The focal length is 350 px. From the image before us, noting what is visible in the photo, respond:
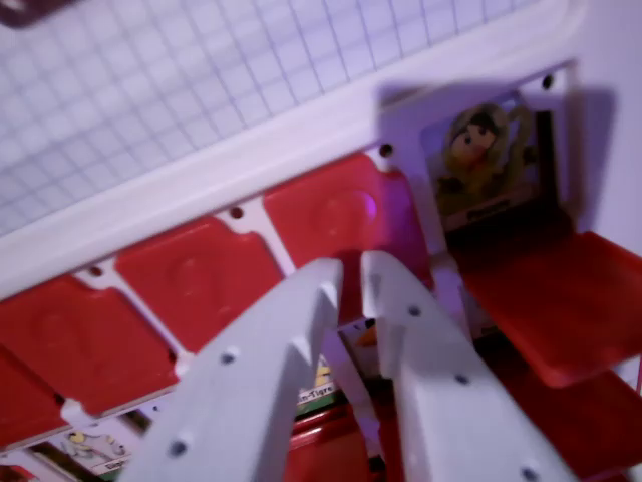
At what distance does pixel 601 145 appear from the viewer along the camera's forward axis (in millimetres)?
66

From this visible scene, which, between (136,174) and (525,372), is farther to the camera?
(525,372)

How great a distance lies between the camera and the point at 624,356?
4.7cm

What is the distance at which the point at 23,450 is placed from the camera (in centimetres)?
9.4

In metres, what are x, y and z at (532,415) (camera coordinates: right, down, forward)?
(0.048, 0.043, 0.080)

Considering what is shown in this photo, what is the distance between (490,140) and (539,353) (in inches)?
1.65

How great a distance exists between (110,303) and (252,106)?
5.0cm

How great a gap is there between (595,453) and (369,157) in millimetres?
74

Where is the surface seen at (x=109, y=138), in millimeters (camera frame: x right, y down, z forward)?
(-36, -15, 60)

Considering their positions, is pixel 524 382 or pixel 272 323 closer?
pixel 272 323

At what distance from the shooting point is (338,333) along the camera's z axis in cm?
9.1

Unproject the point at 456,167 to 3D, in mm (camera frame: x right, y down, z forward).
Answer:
(29, -13, 74)

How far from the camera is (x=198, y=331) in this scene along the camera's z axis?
7.7 cm

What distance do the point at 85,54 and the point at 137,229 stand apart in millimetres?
29

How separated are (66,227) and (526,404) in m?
0.106

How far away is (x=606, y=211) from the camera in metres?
0.074

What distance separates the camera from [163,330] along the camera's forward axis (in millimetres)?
79

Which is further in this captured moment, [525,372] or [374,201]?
[525,372]

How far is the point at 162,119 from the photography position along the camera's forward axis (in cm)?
6.0

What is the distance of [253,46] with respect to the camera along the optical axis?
0.184 ft
